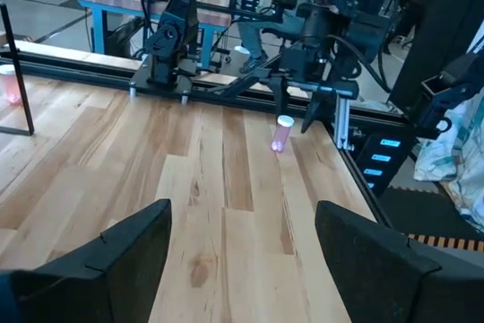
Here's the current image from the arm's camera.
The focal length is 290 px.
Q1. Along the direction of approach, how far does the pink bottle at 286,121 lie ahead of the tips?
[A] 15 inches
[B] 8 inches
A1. [A]

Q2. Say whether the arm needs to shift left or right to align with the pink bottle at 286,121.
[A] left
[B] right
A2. [B]

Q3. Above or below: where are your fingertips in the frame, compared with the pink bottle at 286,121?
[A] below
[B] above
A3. [A]

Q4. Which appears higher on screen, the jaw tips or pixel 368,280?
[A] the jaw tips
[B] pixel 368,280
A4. [A]

